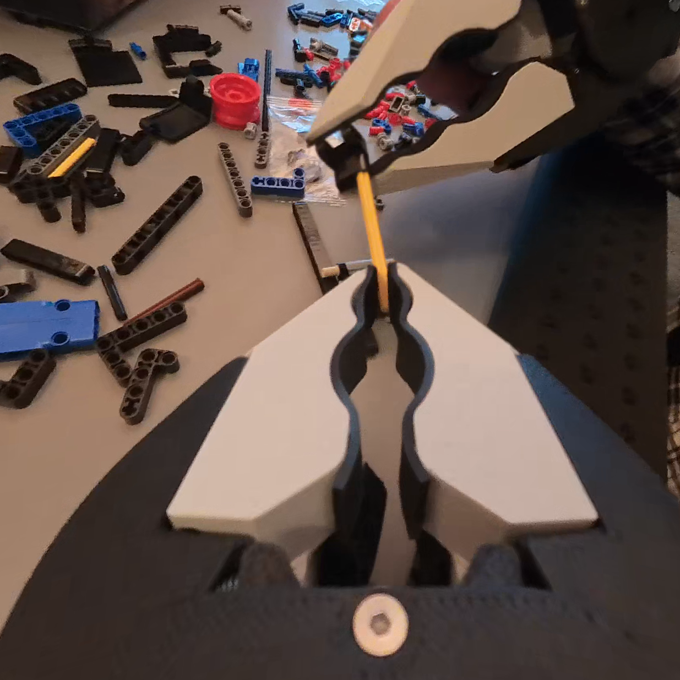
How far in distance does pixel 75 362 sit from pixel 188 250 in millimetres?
75

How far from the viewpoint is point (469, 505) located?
6.5cm

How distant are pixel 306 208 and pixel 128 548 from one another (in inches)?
8.63

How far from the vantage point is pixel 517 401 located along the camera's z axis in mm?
81

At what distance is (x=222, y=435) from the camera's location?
0.080 m

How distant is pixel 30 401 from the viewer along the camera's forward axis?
0.622ft

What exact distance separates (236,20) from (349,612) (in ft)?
1.375

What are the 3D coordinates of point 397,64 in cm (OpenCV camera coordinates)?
(2.2, -10.0, 15.3)

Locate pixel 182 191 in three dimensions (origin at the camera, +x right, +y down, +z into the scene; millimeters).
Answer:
(-83, -82, 246)

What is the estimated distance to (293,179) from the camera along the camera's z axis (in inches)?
10.39

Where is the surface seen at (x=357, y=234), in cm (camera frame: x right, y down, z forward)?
(1.2, -6.4, 26.0)

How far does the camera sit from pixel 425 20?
0.488 ft

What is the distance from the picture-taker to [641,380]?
0.213 m

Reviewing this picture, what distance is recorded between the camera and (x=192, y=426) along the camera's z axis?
0.271ft

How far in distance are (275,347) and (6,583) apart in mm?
136

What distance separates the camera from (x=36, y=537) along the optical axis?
169mm
